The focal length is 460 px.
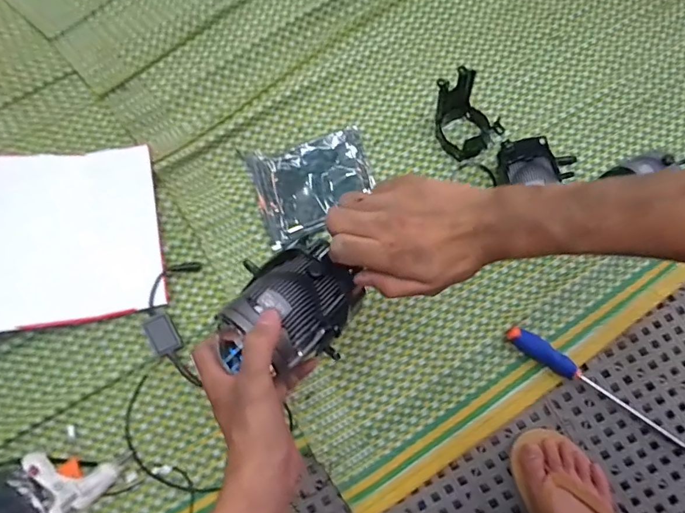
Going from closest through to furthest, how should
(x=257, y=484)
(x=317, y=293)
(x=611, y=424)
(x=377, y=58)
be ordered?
(x=257, y=484)
(x=317, y=293)
(x=611, y=424)
(x=377, y=58)

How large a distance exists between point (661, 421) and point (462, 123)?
55.0 cm

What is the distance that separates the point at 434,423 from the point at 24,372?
0.61 meters

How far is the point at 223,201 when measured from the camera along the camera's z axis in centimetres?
76.7

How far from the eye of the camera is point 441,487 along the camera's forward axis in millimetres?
602

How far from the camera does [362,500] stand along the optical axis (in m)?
0.61

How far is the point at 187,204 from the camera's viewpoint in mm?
770

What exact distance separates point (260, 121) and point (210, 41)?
0.21 m

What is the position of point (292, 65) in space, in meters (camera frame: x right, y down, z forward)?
(-0.086, -0.341, 0.847)

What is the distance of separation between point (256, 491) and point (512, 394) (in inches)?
17.06

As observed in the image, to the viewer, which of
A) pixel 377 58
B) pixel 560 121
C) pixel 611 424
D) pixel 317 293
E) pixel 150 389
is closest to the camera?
pixel 317 293

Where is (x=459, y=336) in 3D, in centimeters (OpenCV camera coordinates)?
(17.5, 11.9, 65.9)

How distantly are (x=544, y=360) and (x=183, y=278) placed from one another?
56.4 centimetres

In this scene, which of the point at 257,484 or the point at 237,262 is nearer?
the point at 257,484

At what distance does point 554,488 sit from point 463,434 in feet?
0.43

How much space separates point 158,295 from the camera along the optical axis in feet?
2.34

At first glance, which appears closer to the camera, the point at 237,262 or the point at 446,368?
the point at 446,368

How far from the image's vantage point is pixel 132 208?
77.5 centimetres

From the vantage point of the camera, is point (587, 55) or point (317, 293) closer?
point (317, 293)

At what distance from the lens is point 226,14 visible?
2.934 feet

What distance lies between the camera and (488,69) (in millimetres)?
816

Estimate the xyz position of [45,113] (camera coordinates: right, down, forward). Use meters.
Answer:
(-0.518, -0.250, 0.861)

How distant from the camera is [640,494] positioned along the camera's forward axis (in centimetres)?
57.2
